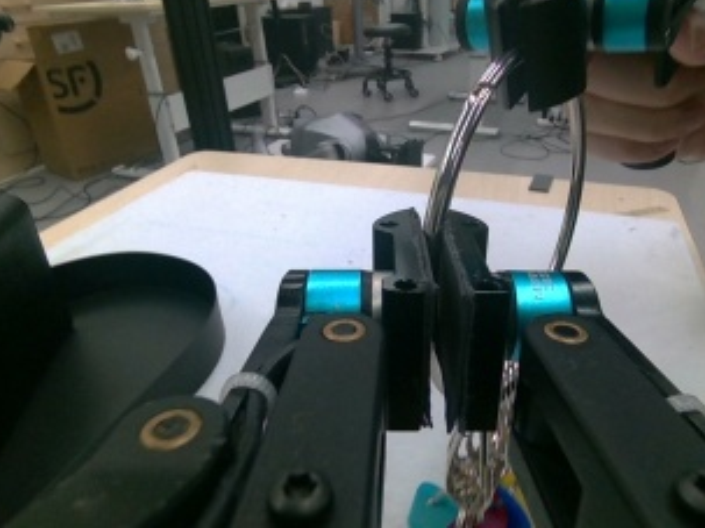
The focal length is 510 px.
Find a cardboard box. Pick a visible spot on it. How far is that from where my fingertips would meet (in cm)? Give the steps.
Where the fingertips would meet: pixel (424, 282), depth ≈ 11.4 cm
Cardboard box: pixel (77, 87), depth ≈ 217.3 cm
Forward = object depth - fingertip depth = 217.3 - 11.4 = 205.9 cm
Right of the fingertips ≈ -132.6 cm
Down from the fingertips ≈ -70.8 cm
Straight-line distance = √(forward² + right² + down²) = √(205.9² + (-132.6)² + (-70.8)²) = 254.9 cm
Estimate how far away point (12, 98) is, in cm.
220.5
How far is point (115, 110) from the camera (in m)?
2.33
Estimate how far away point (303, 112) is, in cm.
299.9
